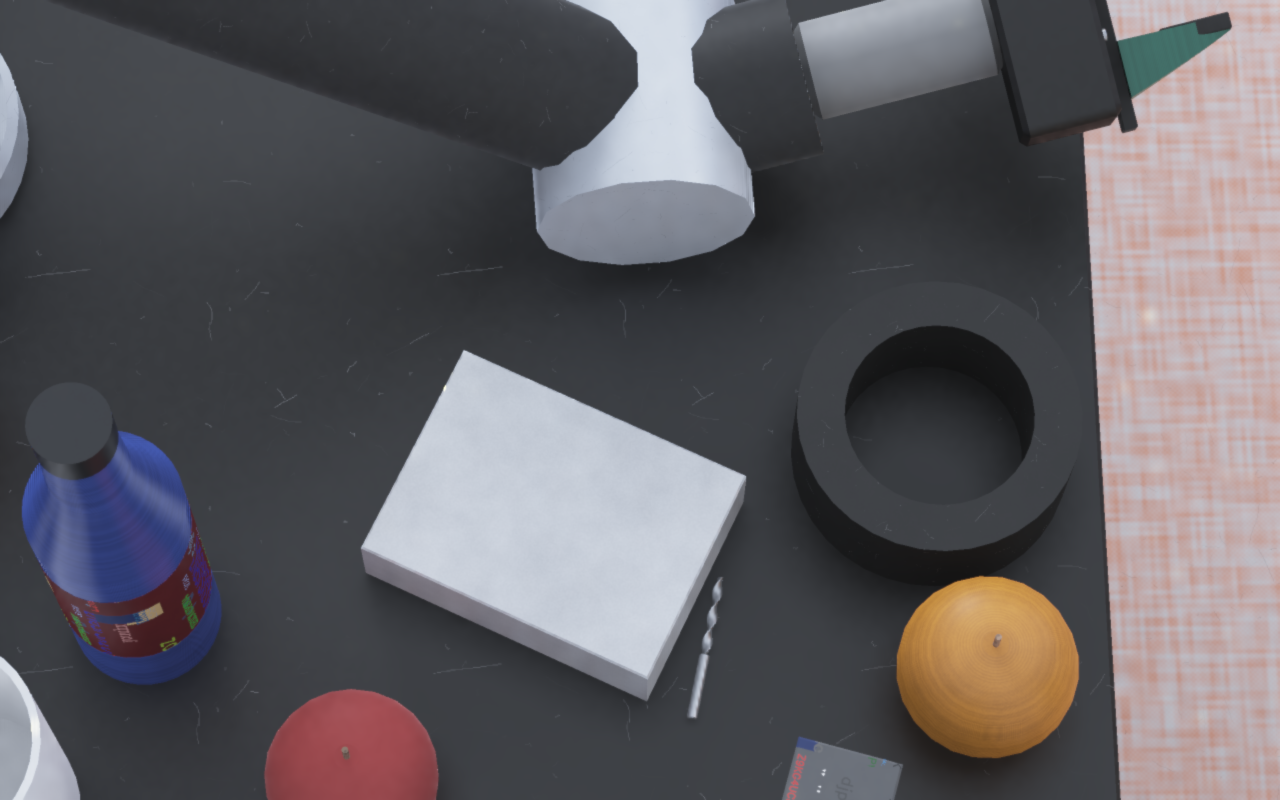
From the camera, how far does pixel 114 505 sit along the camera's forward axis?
1296 mm

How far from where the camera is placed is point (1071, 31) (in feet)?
4.723

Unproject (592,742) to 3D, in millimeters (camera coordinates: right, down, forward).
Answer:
(-19, 137, 1452)

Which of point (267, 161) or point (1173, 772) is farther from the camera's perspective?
point (1173, 772)

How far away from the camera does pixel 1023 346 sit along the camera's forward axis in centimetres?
146.0

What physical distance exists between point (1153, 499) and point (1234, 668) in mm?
117

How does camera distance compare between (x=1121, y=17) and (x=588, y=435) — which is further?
(x=1121, y=17)

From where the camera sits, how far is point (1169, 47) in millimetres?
1460

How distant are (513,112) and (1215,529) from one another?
3.111 ft

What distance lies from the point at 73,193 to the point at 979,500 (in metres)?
0.405

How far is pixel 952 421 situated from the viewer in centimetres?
149.9

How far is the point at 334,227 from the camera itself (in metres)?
1.526

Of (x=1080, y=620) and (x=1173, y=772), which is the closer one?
(x=1080, y=620)

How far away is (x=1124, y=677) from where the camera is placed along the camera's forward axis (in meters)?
2.216

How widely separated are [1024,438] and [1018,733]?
13.8cm

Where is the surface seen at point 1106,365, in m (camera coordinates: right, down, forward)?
(0.293, -0.022, 2.284)

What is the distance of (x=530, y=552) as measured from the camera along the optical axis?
144.2 cm

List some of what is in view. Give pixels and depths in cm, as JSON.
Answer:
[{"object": "box", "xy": [554, 524], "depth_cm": 144.6}]
